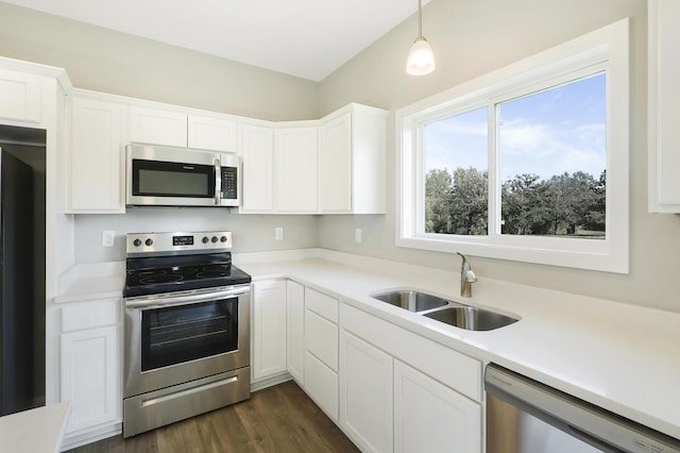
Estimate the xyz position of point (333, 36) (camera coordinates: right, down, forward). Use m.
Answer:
(-0.06, -1.53, 2.61)

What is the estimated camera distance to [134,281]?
218 cm

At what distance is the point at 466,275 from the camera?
69.5 inches

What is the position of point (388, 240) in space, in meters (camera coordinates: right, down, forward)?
(0.38, 0.11, 2.56)

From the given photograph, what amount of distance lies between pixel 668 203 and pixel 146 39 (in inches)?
134

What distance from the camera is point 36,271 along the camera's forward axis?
2057mm

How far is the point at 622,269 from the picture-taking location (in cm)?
133

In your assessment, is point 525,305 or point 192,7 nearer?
point 525,305

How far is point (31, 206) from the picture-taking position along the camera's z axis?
80.1 inches

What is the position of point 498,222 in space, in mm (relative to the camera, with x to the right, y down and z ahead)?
(947, -22, 1926)

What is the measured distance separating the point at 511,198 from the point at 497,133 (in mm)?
396

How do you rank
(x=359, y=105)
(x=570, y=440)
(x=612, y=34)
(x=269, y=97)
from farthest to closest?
(x=269, y=97)
(x=359, y=105)
(x=612, y=34)
(x=570, y=440)

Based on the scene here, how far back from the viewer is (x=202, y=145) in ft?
8.42

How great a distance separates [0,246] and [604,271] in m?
2.88

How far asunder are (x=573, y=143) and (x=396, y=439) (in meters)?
1.67

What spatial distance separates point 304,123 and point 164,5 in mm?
1264

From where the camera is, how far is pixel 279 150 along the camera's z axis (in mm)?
2889

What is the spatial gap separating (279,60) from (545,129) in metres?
2.34

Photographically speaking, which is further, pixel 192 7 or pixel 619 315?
pixel 192 7

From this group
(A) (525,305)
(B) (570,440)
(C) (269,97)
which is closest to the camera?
(B) (570,440)

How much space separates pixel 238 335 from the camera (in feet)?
7.69

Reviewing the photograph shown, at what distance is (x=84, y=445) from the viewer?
195cm

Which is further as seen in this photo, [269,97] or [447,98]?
[269,97]
